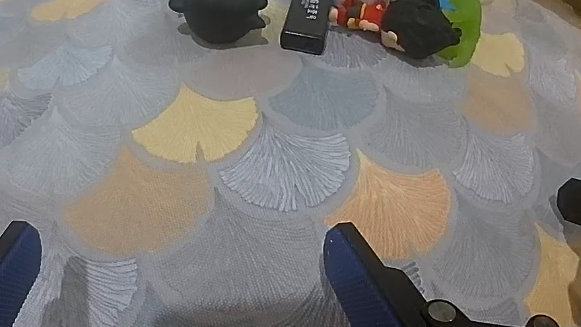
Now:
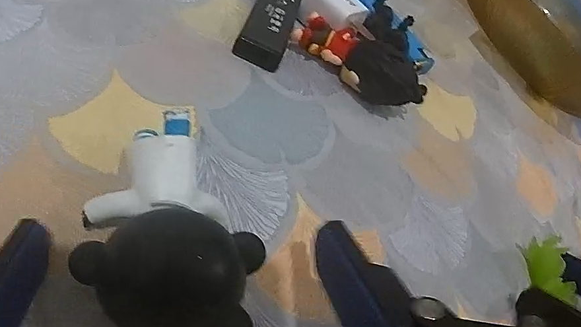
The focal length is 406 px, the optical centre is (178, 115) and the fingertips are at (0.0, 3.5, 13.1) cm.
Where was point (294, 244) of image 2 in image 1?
[361, 193]
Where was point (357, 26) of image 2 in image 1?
out of view
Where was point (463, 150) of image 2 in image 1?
[516, 83]
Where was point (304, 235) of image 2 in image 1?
[369, 183]
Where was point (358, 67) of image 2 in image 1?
[393, 26]
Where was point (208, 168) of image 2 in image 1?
[273, 143]
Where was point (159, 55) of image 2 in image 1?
[217, 64]
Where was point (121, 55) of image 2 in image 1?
[185, 70]
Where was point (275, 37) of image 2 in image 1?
[314, 24]
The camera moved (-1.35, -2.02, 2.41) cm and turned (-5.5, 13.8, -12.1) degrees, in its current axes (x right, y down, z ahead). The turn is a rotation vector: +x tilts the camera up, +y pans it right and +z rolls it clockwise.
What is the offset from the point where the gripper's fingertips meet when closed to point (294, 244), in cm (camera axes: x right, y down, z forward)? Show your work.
Same point in image 1: (361, 193)
Lens distortion: noticeable, but triangulation still works here
Without the rotation = (361, 193) rotated by (5.5, -13.8, 12.1) degrees = (237, 173)
Parallax in y = 173 - 244 = -71 px
Pixels from centre = 173 - 115 = 58 px
Depth = (focal length × move down - pixels from centre × move ahead) / parallax = (406 × (-2.02) - 58 × 2.41) / (-71) = (-820.12 - 139.78) / (-71) = -959.9 / (-71) = 13.5 cm
Right of the camera ≈ 4.1 cm
Down from the camera ≈ 4.6 cm
Offset = (right, down, depth) - fingertips = (4.1, 4.6, 13.5) - (0.0, 3.5, 13.1) = (4.1, 1.1, 0.4) cm
Between the fingers? maybe
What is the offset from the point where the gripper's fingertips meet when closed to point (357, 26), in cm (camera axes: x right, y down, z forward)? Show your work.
Same point in image 1: out of view, so can't triangulate
Depth ≈ 20.2 cm
Right of the camera ≈ 9.7 cm
Down from the camera ≈ -4.8 cm
Offset = (right, down, depth) - fingertips = (9.7, -4.8, 20.2) - (0.0, 3.5, 13.1) = (9.7, -8.3, 7.1) cm
Between the fingers? no
